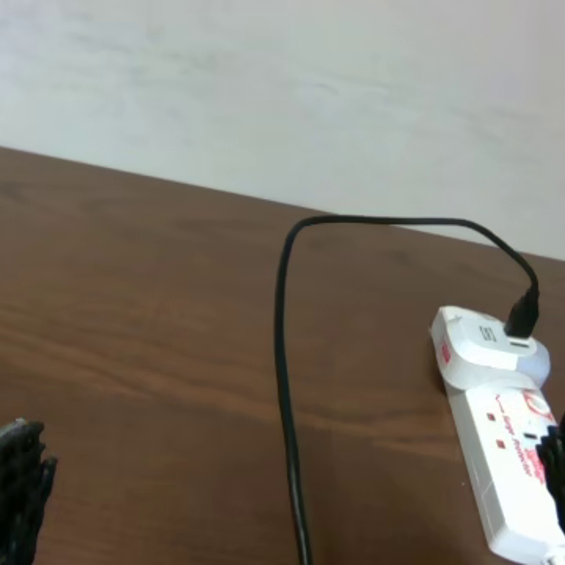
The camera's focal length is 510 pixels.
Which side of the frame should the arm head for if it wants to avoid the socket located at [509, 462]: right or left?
Left
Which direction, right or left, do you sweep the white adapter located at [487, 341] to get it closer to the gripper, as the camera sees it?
Left
